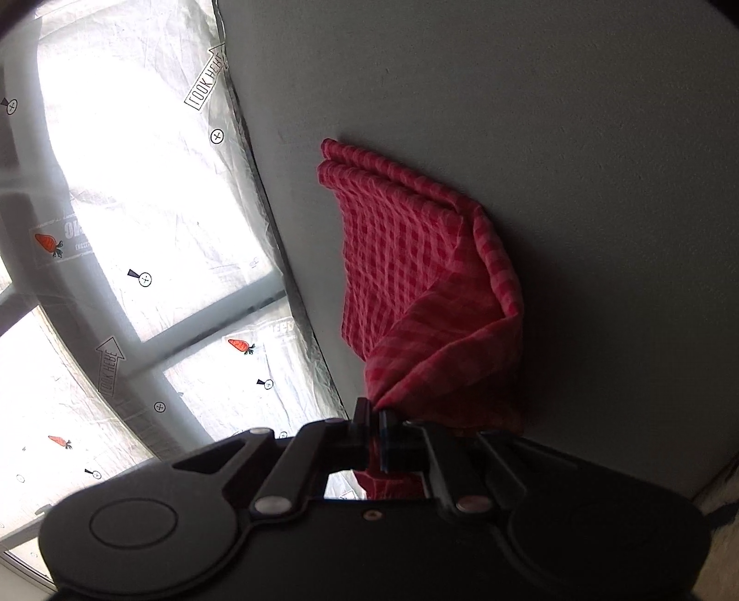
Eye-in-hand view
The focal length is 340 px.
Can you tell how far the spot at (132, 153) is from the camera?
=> 44.6 cm
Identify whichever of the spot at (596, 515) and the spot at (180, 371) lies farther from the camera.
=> The spot at (180, 371)
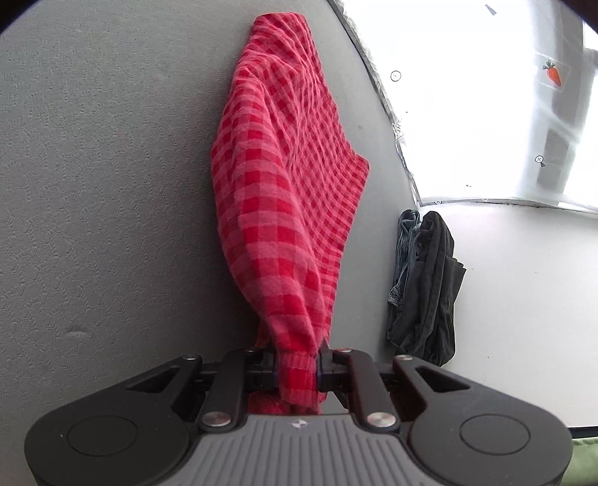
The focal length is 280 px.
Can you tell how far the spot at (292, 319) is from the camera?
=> 11.4 cm
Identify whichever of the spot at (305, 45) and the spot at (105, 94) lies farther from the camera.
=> The spot at (305, 45)
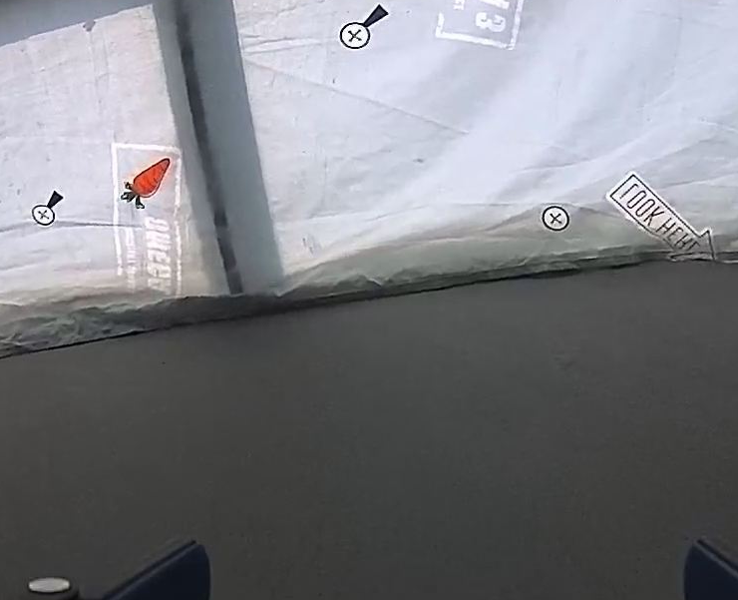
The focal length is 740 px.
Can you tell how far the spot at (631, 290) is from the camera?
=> 75.5 cm
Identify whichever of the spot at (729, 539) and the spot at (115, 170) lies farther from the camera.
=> The spot at (115, 170)
